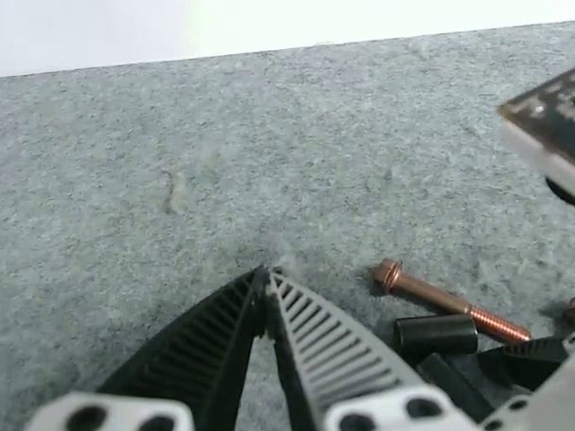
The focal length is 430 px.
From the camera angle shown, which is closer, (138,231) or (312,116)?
(138,231)

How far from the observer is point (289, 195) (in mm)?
278

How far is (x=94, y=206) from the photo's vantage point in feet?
0.947

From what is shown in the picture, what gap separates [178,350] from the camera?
92 millimetres

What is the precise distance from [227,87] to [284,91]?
0.053 m

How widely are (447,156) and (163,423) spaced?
0.265 m

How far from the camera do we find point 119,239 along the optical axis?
0.869 feet

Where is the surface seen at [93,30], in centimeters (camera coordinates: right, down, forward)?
(-18.4, -17.5, 40.5)

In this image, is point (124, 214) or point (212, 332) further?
point (124, 214)

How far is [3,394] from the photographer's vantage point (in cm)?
20.3

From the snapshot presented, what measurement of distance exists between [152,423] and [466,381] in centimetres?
14.6

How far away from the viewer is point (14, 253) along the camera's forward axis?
0.265 m

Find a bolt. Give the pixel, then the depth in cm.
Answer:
(439, 296), 20.7 cm

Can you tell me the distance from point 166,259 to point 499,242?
18.9 cm

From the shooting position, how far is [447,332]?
0.189 meters

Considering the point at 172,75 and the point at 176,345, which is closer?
the point at 176,345

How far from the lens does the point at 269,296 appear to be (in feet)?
0.381

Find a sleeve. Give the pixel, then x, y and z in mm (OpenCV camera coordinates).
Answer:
[436,334], at (65, 52, 189)

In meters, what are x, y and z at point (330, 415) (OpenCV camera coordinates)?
(0.007, 0.033, 0.072)
